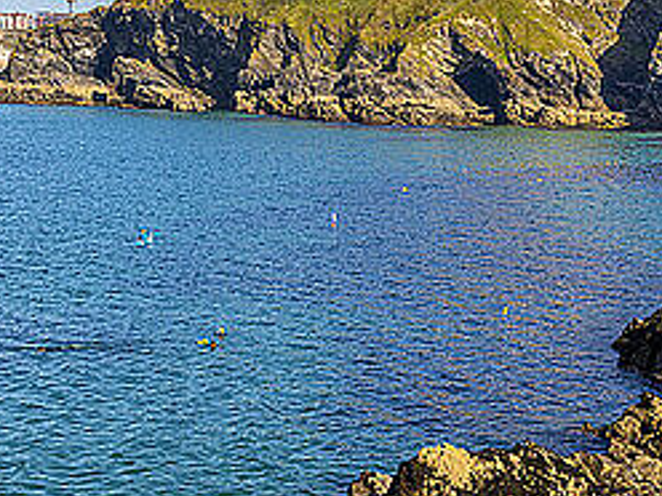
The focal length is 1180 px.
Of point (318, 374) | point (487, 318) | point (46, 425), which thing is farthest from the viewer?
point (487, 318)

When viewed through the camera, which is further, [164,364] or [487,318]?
[487,318]

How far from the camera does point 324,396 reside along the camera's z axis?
5477 centimetres

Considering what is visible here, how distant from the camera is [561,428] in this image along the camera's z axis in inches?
2014

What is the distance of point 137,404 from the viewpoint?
172 feet

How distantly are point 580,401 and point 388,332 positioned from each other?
13804 millimetres

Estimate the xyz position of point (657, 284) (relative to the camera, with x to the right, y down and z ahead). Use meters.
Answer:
(20.62, 2.26, 78.99)

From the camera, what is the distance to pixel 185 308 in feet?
231

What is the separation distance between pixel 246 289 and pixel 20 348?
1928 centimetres

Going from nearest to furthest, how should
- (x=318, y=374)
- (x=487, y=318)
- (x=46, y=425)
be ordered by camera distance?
(x=46, y=425) < (x=318, y=374) < (x=487, y=318)

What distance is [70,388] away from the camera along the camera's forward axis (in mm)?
54074

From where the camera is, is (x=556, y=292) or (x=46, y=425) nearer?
(x=46, y=425)

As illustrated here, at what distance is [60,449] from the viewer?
46.3 meters

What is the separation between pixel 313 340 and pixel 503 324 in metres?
11.3

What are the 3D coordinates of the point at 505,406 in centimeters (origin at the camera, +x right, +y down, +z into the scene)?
(759, 701, 5391)

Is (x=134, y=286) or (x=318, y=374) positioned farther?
(x=134, y=286)

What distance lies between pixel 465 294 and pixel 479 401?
841 inches

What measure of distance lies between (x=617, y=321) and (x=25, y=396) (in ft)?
113

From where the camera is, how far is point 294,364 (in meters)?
59.7

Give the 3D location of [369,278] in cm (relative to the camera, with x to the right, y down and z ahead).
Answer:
(247, 205, 7957)

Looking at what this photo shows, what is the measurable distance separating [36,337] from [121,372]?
7990mm

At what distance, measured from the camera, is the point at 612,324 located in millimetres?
68932

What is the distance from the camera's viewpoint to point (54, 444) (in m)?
46.8
